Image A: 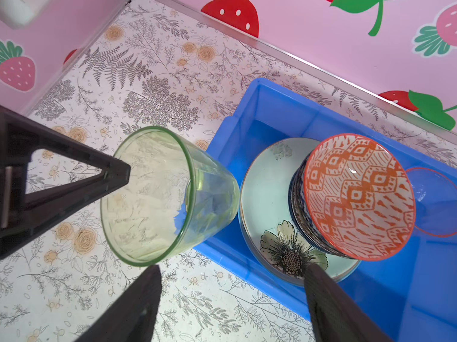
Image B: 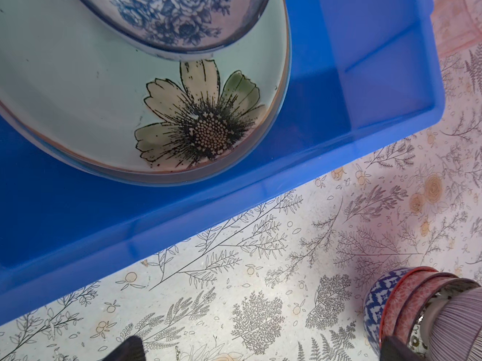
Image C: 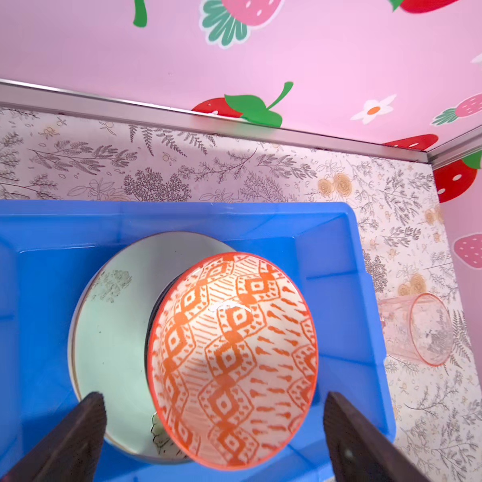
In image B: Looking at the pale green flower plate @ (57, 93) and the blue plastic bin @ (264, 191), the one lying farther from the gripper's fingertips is the pale green flower plate.
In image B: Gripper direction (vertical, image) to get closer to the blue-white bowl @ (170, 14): up.
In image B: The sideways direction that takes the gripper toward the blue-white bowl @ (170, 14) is left.
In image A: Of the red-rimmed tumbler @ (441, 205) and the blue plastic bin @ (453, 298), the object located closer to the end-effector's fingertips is the blue plastic bin.
